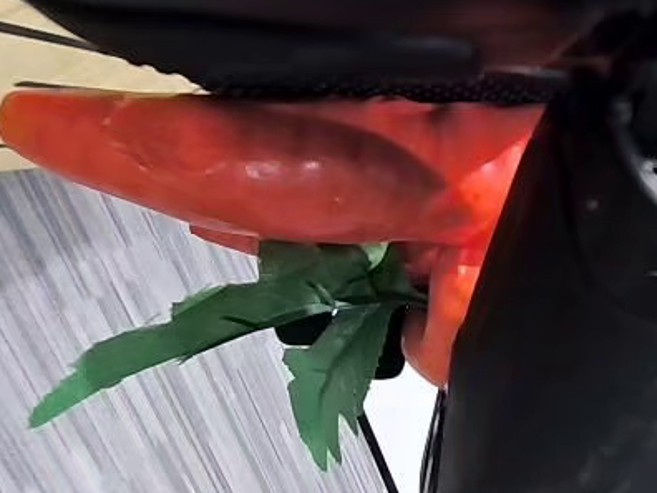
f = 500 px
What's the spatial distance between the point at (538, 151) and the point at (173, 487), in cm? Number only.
119.9
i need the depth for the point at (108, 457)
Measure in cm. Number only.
98.4
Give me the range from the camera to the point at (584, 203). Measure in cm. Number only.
5.3
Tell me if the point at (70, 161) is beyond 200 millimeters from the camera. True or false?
false
